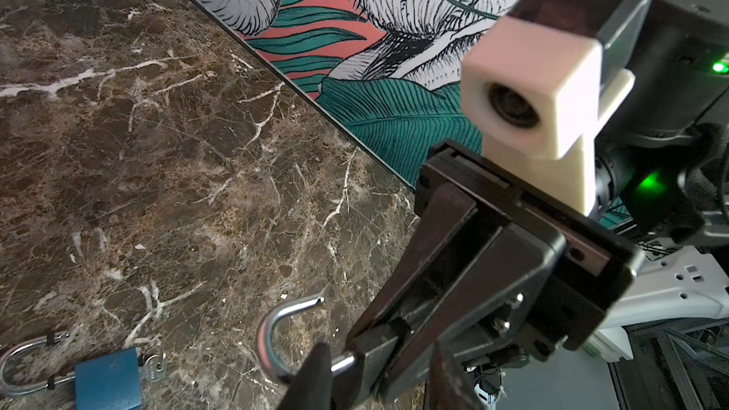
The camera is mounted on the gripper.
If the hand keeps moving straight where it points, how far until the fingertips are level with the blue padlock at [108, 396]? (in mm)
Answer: Approximately 94mm.
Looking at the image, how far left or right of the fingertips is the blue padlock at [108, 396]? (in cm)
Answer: Left: 20.4cm.
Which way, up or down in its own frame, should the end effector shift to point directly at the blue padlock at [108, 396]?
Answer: Down.
